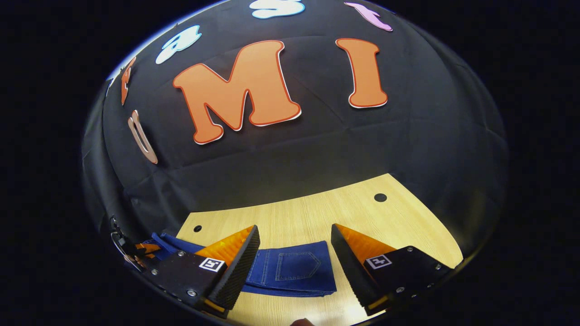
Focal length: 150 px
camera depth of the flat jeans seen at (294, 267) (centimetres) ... 31.2
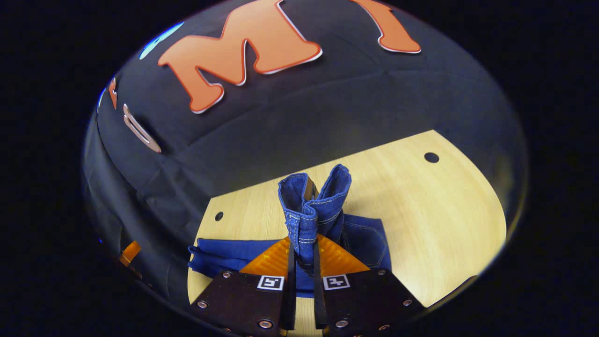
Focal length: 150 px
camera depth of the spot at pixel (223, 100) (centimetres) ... 29.9
